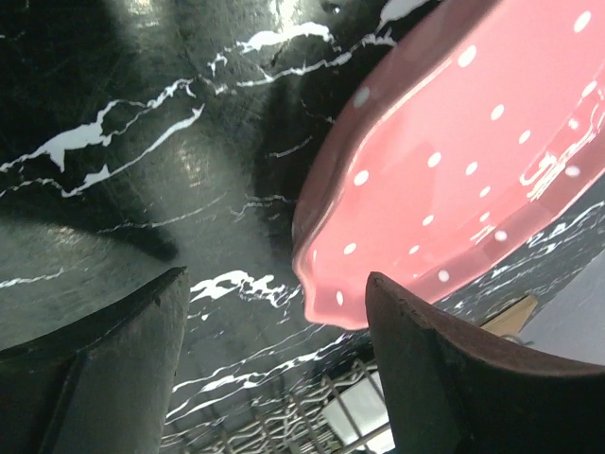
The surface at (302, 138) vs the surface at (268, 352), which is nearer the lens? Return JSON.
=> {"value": "surface at (302, 138)"}
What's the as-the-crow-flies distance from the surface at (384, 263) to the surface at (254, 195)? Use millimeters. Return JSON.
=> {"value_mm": 98}
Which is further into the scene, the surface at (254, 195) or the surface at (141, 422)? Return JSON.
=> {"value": "surface at (254, 195)"}
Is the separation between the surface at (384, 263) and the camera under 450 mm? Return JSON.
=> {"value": true}
